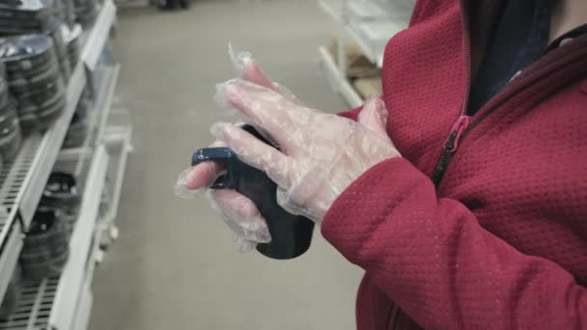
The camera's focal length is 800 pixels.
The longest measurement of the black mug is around 11.0cm.
